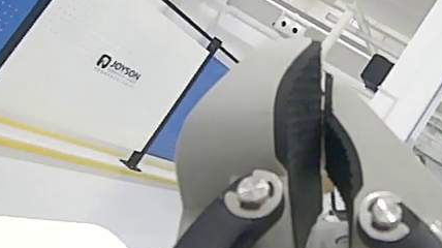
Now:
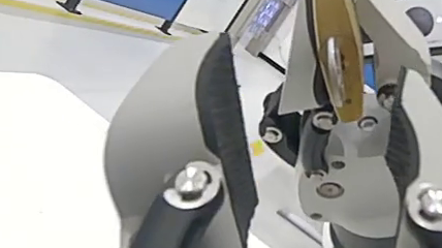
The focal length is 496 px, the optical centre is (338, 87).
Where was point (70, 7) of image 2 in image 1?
[132, 165]
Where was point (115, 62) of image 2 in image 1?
[168, 218]
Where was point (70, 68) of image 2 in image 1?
[126, 224]
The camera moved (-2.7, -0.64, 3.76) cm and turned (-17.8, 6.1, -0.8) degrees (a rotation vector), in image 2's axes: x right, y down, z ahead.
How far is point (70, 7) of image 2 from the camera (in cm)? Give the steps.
In image 1: (132, 165)
Lens distortion: small
With the camera's turn undone = (132, 165) rotated by (17.8, -6.1, 0.8) degrees = (66, 6)
Shift in x = 66 - 70 = -4 px, too small to triangulate
Depth by eye ~ 338.7 cm
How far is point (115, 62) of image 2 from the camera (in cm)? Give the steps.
In image 1: (168, 218)
Lens distortion: small
With the camera's turn undone = (168, 218) rotated by (17.8, -6.1, 0.8) degrees = (112, 60)
Shift in x = 112 - 115 = -3 px, too small to triangulate
Depth by eye ~ 302.6 cm
